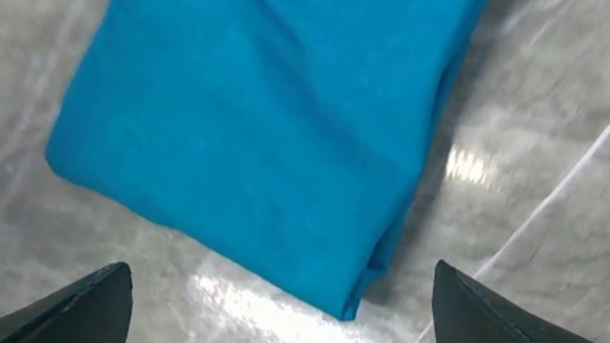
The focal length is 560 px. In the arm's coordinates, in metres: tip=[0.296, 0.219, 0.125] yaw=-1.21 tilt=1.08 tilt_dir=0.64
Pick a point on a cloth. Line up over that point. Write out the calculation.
Cloth: pixel (254, 102)
Spot straight below the gripper: (403, 281)
Offset right in the picture ~ -0.059 m
Offset up in the picture ~ 0.081 m
Picture right, in the arm's axes = (cos(yaw), sin(yaw)) = (cos(-1.21), sin(-1.21)) = (0.353, -0.936)
Picture up, in the arm's axes = (-sin(yaw), cos(yaw)) = (0.936, 0.353)
Move = offset right * picture right + offset up * picture up = -0.059 * (0.353, -0.936) + 0.081 * (0.936, 0.353) = (0.055, 0.084) m
Target = tip + move = (0.296, 0.219) + (0.055, 0.084) = (0.351, 0.303) m
Length of the move = sqrt(0.055**2 + 0.084**2) = 0.100 m
Lined up to begin with (within 0.02 m)? 0.100 >= 0.02, so no
